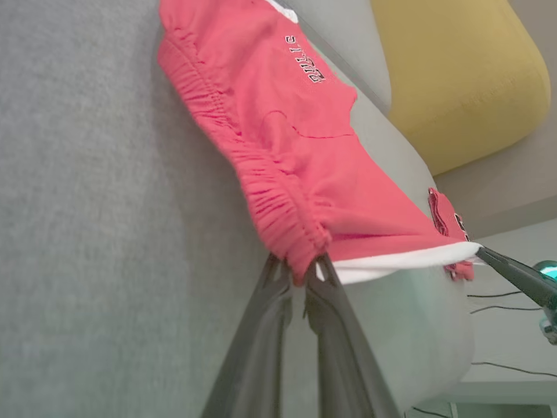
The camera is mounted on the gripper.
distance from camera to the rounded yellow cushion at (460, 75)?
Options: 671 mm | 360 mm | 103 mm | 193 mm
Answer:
671 mm
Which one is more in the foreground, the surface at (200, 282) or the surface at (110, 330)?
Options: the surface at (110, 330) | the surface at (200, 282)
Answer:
the surface at (110, 330)
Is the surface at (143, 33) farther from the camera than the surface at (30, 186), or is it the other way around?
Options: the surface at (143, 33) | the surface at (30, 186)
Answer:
the surface at (143, 33)
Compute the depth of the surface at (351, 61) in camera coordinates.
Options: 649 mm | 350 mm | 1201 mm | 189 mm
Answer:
649 mm
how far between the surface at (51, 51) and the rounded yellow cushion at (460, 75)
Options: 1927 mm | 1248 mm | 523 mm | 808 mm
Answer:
808 mm
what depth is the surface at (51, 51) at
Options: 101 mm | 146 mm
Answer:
146 mm
